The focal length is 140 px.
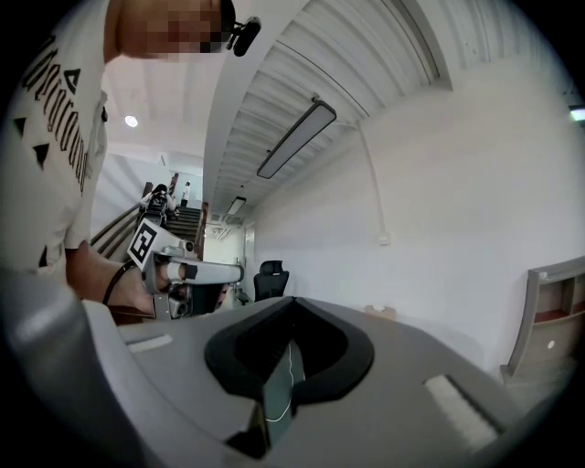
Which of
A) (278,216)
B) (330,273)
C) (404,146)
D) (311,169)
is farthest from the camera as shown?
(278,216)

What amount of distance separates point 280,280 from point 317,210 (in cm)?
104.8

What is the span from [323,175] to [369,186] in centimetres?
67.4

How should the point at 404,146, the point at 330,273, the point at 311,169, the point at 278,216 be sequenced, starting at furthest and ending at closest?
the point at 278,216 > the point at 311,169 > the point at 330,273 > the point at 404,146

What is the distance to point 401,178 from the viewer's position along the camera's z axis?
2.903 feet

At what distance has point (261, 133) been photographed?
1.450 meters

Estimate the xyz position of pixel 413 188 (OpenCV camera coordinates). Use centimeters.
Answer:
(88.8, -31.4, 81.0)

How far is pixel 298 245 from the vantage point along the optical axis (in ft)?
6.239

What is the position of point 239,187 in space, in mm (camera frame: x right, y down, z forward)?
(-1157, -928, 2778)

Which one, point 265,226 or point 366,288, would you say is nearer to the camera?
point 366,288

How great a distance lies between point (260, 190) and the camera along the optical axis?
290.6 centimetres

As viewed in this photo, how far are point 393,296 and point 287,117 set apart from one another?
6.340 ft

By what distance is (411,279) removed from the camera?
0.764m

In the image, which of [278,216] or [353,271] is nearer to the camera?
[353,271]

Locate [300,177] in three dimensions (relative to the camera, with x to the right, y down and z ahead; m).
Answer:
(0.099, -0.823, 2.049)

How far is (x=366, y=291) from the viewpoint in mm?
1035

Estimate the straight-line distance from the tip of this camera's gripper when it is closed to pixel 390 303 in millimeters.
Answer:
1164

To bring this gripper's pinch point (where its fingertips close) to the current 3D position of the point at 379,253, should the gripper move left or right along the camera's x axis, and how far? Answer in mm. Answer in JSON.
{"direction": "right", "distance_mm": 697}

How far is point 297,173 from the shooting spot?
6.987 ft

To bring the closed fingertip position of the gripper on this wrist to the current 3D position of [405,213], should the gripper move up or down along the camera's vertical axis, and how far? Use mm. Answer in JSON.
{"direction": "up", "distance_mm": 184}

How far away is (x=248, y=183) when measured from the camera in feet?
8.534

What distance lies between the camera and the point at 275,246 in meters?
2.434

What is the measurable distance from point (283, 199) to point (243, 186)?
1.001m

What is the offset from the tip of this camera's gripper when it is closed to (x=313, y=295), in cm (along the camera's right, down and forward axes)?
(24.5, 71.3, 142.7)

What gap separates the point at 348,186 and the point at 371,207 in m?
0.345

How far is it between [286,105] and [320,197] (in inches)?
42.63
